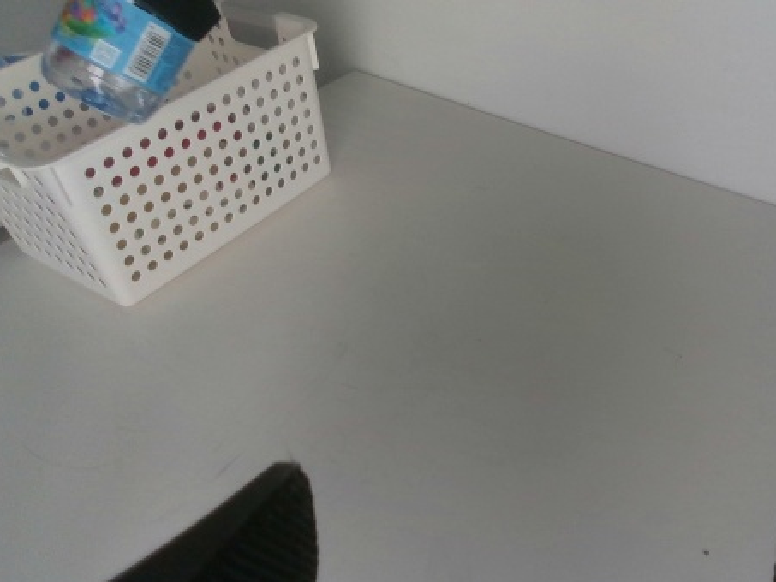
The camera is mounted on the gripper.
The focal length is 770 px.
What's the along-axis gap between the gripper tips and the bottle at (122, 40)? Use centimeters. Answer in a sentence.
The approach depth from the fingertips to the bottle at (122, 40) is about 33.4 cm.
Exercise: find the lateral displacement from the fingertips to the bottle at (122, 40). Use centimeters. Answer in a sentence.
The TCP must translate sideways to align with the bottle at (122, 40), by 21.3 cm to the left.
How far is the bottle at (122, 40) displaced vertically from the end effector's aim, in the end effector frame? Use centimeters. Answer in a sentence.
In the wrist camera image, the vertical offset of the bottle at (122, 40) from the gripper's pointing line is 6.5 cm up.
